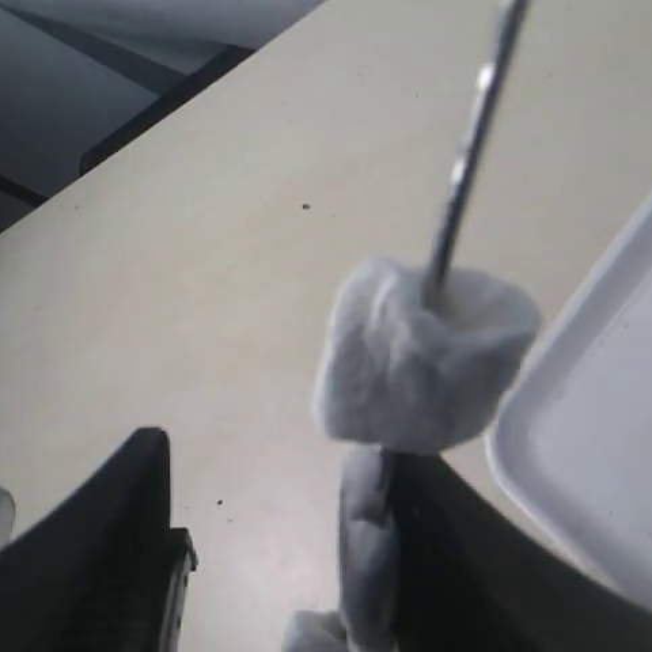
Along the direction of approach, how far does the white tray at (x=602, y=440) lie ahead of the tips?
about 13.4 cm

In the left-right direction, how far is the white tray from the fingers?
right by 13.4 cm

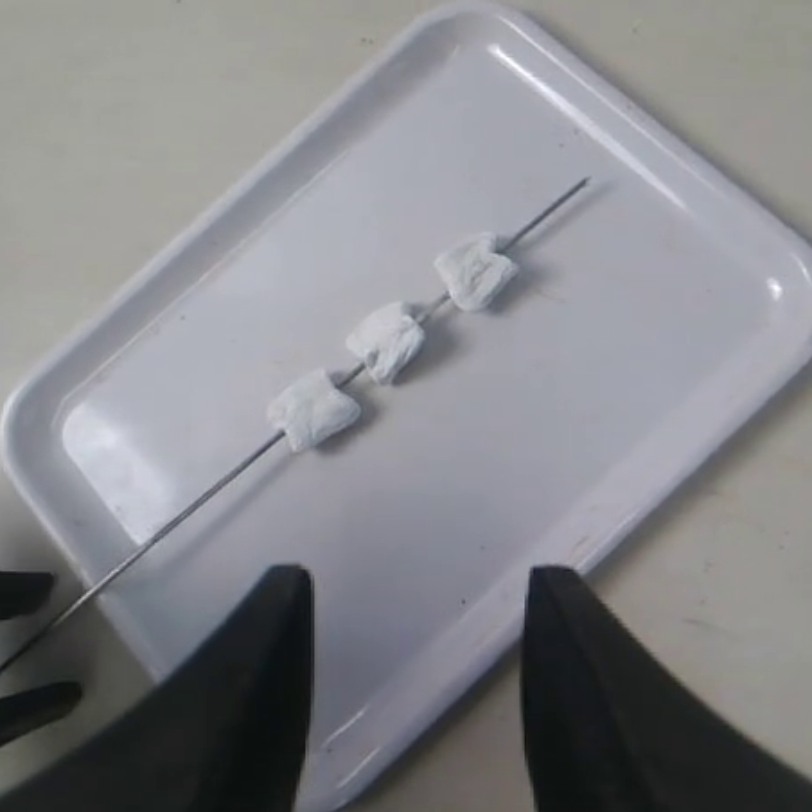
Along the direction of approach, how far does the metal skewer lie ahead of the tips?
about 21.4 cm

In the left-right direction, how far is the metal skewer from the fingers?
right by 0.6 cm

